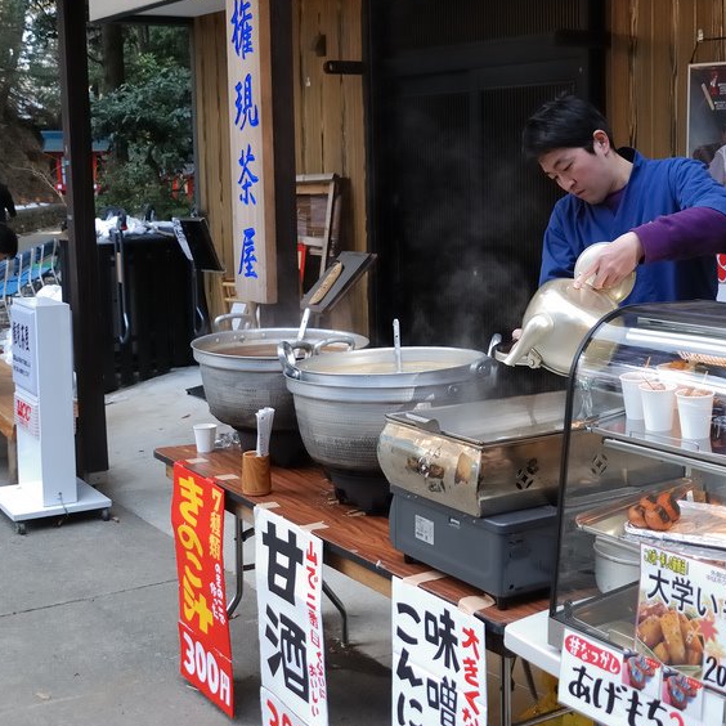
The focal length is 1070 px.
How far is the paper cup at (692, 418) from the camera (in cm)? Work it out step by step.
Edge pixels: (698, 388), (698, 448)
Real size ≈ 12.6 cm
Size in pixels = 448 − 388 = 60 px
Depth = focal length × real size ÷ size in pixels = 1070 × 12.6 ÷ 60 = 224.7 cm
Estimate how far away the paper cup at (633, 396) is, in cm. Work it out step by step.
Edge pixels: (632, 371), (630, 421)
Real size ≈ 11.3 cm
Size in pixels = √((632 − 630)² + (421 − 371)²) = 50 px
Depth = focal length × real size ÷ size in pixels = 1070 × 11.3 ÷ 50 = 241.8 cm
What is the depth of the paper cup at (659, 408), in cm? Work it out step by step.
Edge pixels: (657, 382), (657, 434)
Real size ≈ 11.3 cm
Size in pixels = 434 − 382 = 52 px
Depth = focal length × real size ÷ size in pixels = 1070 × 11.3 ÷ 52 = 232.5 cm
